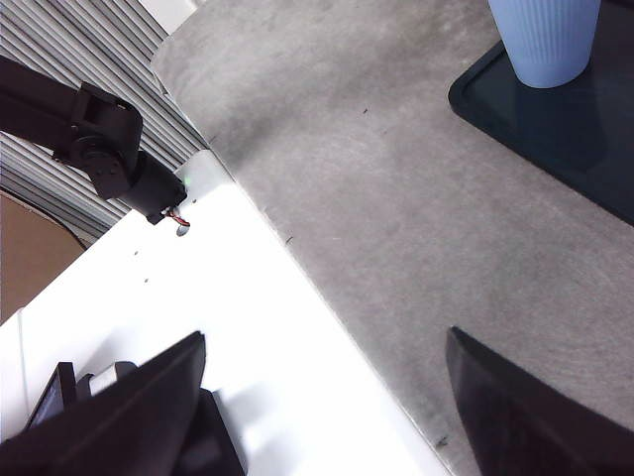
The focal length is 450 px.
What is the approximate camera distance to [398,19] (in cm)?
50.7

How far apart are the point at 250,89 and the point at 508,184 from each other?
0.371 m

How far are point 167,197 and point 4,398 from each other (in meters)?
0.312

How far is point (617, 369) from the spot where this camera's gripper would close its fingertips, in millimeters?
224

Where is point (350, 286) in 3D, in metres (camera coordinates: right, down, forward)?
(0.021, 0.042, 0.375)

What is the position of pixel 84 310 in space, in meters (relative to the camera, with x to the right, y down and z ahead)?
(-0.286, 0.088, 0.535)

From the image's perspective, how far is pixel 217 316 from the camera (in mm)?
429

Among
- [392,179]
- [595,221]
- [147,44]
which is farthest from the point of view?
[147,44]

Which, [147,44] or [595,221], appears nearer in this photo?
[595,221]

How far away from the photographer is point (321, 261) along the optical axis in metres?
0.401

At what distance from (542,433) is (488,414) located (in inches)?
0.78

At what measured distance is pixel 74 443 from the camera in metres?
0.071

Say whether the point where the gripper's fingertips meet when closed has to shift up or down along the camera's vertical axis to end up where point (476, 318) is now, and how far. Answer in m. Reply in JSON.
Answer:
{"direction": "down", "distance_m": 0.028}

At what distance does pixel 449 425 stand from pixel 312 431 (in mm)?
101

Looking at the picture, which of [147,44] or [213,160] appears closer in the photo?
[213,160]

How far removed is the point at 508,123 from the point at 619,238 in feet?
0.418

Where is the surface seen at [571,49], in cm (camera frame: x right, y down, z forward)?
(18.1, -13.8, 32.9)

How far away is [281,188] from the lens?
470 mm

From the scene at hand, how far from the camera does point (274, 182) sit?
48.0 centimetres

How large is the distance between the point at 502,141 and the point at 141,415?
0.348m

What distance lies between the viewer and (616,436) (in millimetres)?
72

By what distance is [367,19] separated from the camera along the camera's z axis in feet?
1.756

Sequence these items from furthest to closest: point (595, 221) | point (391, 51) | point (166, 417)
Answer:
point (391, 51) > point (595, 221) > point (166, 417)

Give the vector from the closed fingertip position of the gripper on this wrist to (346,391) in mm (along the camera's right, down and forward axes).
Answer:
(15, 86, 211)

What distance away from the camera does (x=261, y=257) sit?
1.438ft

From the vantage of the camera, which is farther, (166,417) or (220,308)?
(220,308)

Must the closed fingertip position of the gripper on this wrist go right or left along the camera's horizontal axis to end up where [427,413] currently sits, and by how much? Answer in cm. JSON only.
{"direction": "right", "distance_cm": 6.7}
